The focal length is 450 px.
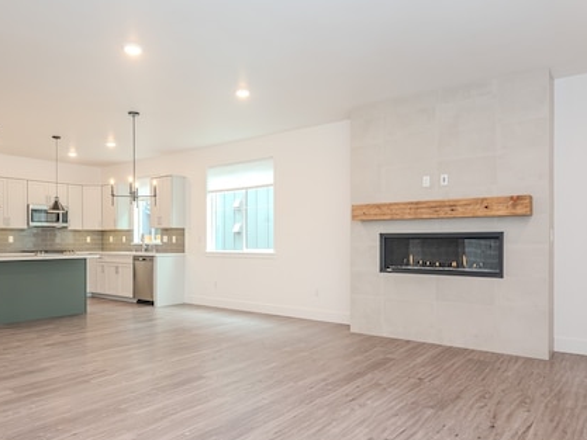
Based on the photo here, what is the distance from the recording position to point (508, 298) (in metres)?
4.53

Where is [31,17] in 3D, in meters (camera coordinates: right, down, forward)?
(-1.90, -1.46, 3.26)

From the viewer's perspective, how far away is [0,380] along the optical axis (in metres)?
3.46

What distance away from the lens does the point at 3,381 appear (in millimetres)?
3432

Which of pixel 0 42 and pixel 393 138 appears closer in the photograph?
pixel 0 42

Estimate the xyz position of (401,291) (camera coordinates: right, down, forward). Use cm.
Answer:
(124, 83, 521)

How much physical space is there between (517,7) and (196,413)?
3546mm

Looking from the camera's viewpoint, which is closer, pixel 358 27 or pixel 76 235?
pixel 358 27

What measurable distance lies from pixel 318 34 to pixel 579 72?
107 inches

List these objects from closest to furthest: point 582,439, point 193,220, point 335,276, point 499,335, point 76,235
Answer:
point 582,439
point 499,335
point 335,276
point 193,220
point 76,235

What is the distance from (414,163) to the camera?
518cm

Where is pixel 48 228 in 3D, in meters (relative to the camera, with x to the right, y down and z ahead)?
(-5.08, 0.18, 9.11)

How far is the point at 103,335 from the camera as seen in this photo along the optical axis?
5.25 meters

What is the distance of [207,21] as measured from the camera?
3399mm

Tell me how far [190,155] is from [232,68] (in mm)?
4094

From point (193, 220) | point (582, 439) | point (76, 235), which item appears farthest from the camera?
point (76, 235)

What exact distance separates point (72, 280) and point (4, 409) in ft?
13.3

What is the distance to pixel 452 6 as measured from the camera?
3265 mm

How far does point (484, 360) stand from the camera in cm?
428

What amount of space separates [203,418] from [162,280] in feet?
17.4

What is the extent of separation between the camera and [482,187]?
15.5ft

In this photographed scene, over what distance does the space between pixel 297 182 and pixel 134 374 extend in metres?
3.79

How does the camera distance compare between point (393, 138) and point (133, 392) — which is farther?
point (393, 138)
